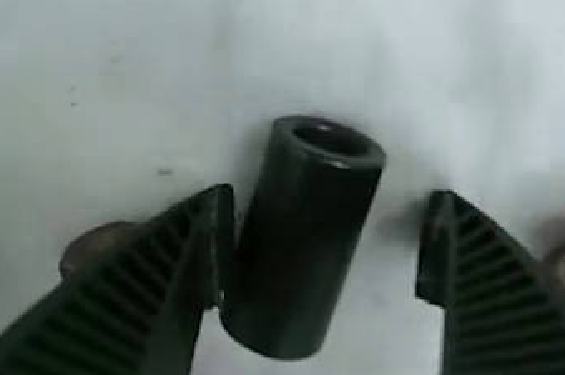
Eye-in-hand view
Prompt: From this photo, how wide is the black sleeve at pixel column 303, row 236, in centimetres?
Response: 1.9 centimetres

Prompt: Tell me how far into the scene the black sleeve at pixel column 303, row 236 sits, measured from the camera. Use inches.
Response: 4.9 inches

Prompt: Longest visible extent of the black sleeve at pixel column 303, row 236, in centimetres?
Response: 4.2 centimetres

